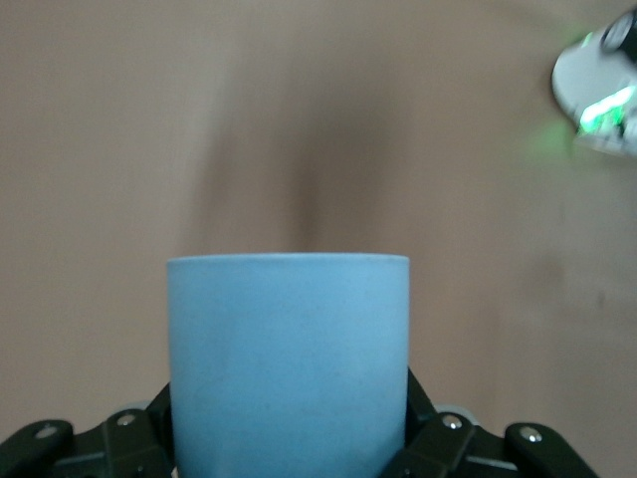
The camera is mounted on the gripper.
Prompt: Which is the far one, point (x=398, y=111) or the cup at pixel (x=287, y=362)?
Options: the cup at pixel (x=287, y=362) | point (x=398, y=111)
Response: point (x=398, y=111)

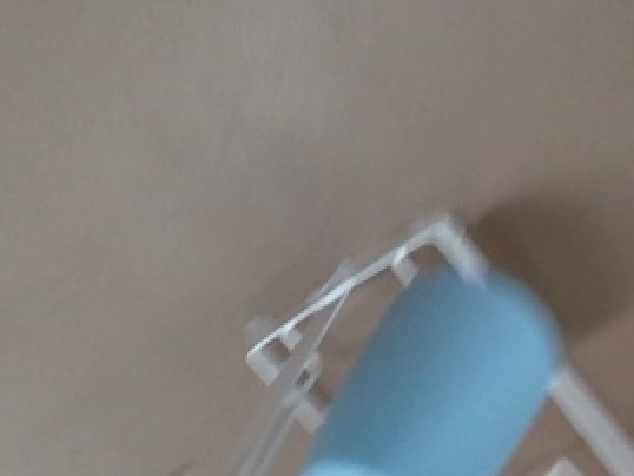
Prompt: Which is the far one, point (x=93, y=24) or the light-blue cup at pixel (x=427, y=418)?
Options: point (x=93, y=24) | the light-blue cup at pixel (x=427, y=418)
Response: point (x=93, y=24)

